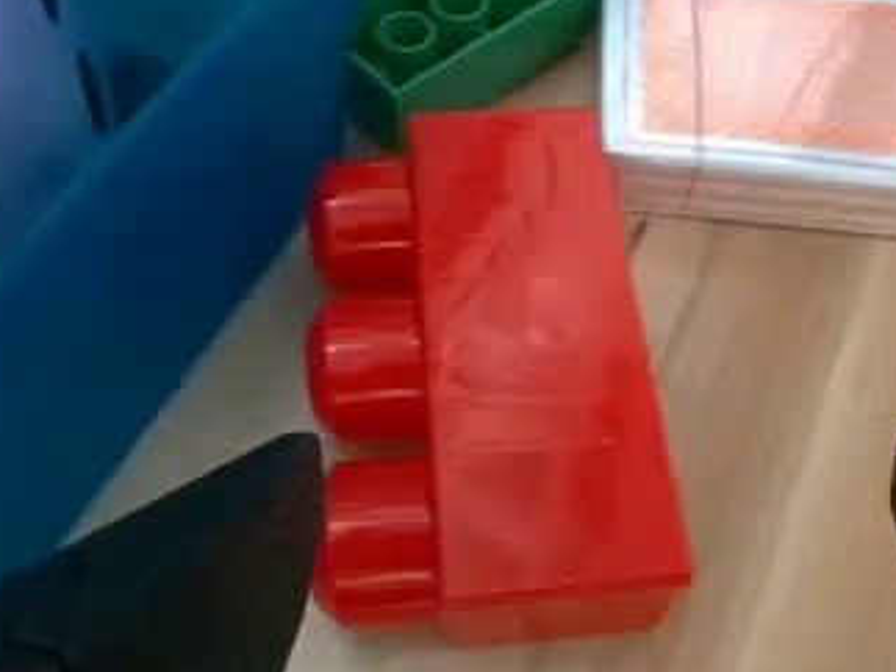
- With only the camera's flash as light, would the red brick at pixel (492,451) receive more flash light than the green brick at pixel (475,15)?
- yes
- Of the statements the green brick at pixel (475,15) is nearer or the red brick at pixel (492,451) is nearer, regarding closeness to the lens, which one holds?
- the red brick is nearer
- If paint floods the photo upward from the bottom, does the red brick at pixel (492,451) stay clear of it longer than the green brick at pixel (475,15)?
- no
